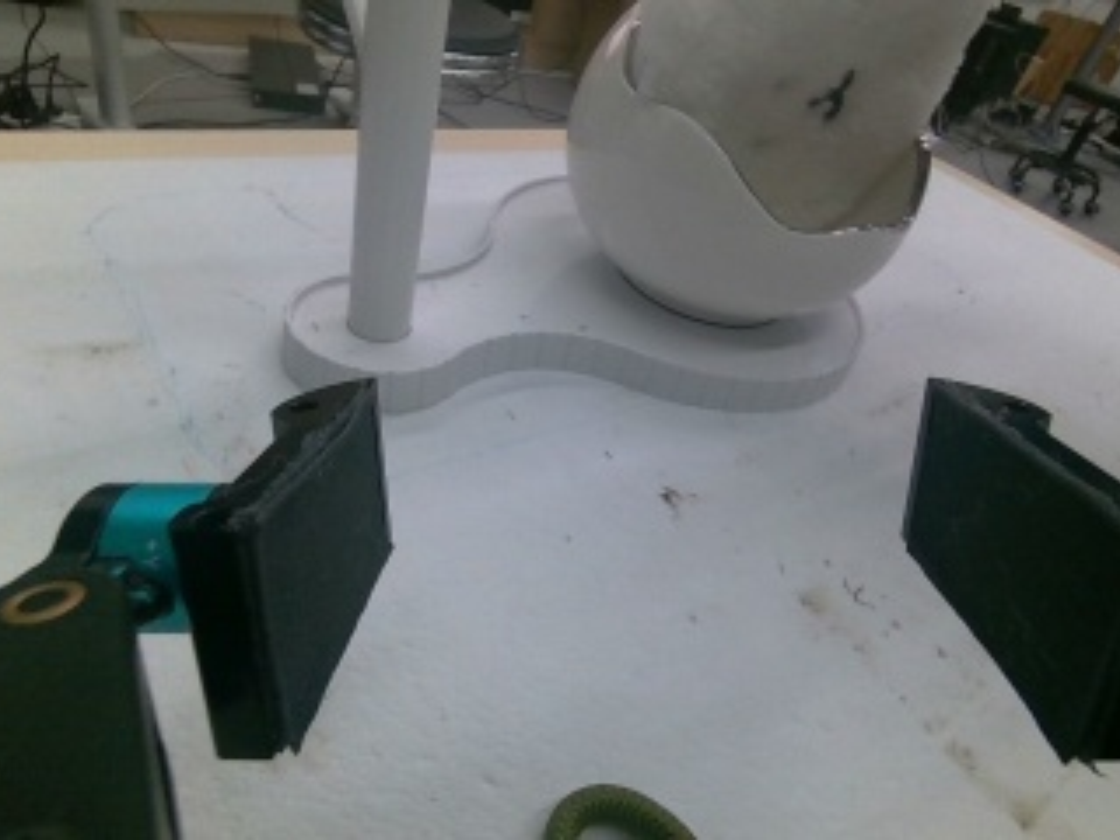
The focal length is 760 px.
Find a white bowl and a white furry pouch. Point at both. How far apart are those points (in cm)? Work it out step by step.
White bowl: pixel (680, 225), depth ≈ 25.1 cm
White furry pouch: pixel (810, 78), depth ≈ 23.0 cm
Difference across the image ≈ 5.4 cm
Depth difference = 25.1 − 23.0 = 2.1 cm
Distance = √(difference across the image² + depth difference²) = √(5.4² + 2.1²) = 5.8 cm
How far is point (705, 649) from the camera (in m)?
0.19
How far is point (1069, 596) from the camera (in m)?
0.08
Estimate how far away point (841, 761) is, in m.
0.18
